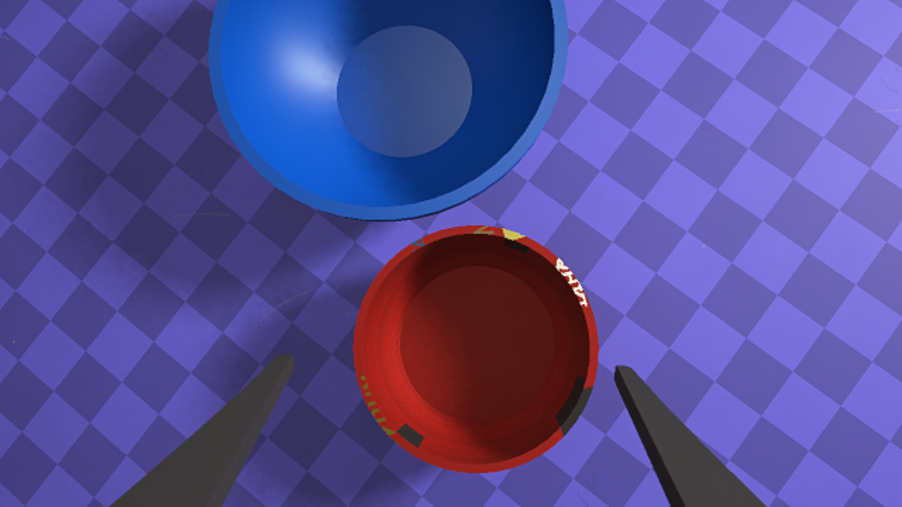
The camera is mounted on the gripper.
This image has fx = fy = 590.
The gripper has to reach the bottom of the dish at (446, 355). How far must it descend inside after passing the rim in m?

0.03 m.

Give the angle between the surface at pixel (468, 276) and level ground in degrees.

0°.

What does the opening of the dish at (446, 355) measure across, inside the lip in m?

0.07 m.

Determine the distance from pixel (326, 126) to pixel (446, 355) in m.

0.10 m.

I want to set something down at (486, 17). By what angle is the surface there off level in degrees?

45°.

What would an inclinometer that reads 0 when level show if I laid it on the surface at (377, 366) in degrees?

77°.

